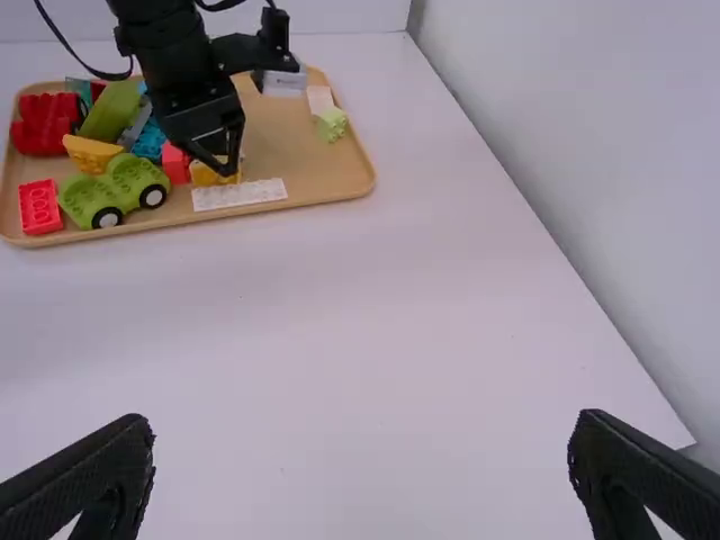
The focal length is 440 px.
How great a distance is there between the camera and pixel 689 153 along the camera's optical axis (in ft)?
1.205

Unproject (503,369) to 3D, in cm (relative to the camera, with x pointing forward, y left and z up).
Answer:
(39.1, -12.6, -8.4)

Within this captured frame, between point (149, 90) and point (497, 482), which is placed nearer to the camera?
point (497, 482)

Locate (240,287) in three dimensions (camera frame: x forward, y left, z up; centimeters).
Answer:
(40.7, 11.2, -1.1)

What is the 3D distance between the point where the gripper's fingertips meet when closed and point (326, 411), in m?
0.266

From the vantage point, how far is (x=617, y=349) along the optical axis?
0.420 m

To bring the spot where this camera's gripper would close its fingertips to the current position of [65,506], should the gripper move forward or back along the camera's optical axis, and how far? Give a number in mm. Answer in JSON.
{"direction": "back", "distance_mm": 27}

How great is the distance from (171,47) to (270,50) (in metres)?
0.083

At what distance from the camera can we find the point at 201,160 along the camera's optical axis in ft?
1.311

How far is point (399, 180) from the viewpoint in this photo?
1.717 ft

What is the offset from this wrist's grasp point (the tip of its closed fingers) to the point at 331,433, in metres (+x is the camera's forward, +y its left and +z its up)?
(0.244, 0.024, -0.087)

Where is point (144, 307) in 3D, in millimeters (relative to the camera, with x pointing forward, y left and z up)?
(383, 189, -28)

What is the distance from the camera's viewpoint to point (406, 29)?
2.521ft

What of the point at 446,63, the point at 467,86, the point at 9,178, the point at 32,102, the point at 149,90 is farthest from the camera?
the point at 446,63

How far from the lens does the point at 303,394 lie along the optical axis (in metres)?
0.355

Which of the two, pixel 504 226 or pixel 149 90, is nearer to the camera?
pixel 149 90

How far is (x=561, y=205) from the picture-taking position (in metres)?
0.513

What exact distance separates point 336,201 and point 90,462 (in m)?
0.431

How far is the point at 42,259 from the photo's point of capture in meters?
0.399

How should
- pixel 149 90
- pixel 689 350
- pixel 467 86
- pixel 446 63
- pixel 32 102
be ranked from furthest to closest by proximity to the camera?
pixel 446 63, pixel 467 86, pixel 32 102, pixel 689 350, pixel 149 90

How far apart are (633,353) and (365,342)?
0.920 ft

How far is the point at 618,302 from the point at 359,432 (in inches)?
12.11

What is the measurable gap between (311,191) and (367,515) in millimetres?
323

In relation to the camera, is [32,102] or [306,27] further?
[306,27]

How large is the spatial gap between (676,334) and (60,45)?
0.826m

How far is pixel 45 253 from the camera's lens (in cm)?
40.2

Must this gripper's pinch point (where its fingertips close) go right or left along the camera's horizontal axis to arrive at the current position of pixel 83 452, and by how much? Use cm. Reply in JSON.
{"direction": "left", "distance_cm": 4.8}
